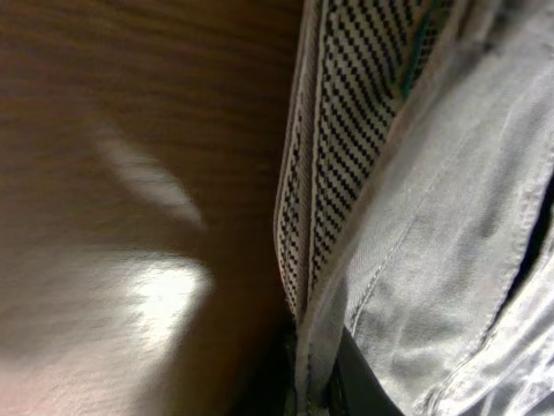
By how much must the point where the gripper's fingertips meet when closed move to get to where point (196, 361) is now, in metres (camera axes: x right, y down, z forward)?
(-0.032, 0.011, 0.018)

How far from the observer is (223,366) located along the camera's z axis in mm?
119

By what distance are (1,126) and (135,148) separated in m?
0.020

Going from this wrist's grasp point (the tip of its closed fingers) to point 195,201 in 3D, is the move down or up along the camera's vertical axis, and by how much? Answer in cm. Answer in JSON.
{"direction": "up", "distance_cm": 3.5}

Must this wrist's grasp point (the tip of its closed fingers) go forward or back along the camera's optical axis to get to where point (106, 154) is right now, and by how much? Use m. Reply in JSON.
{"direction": "back", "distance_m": 0.021}

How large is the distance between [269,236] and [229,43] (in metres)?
0.048

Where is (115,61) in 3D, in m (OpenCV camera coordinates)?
(-0.027, -0.025, 0.066)

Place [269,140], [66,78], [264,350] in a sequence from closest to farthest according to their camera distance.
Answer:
[66,78] → [269,140] → [264,350]

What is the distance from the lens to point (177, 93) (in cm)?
7.3

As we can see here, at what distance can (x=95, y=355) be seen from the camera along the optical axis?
3.78 inches

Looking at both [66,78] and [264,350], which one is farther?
[264,350]

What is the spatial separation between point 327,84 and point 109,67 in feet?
0.129

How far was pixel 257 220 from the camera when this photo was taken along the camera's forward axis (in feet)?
0.314

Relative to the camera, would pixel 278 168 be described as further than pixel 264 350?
No

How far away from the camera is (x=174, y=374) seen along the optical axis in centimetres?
11.2

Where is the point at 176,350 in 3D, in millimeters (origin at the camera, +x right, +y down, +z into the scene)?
(-28, 40, 107)

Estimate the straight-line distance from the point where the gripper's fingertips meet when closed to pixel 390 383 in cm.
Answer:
7.1

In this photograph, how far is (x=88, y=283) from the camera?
8.5cm

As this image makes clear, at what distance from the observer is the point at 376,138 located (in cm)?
8.4

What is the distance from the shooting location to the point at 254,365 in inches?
4.94

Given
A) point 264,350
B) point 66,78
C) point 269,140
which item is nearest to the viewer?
point 66,78

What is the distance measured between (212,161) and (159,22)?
0.092 feet

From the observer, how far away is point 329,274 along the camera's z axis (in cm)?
9.0

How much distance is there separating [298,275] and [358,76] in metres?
0.047

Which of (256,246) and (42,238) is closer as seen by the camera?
(42,238)

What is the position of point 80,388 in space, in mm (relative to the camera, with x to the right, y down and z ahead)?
(-50, 46, 99)
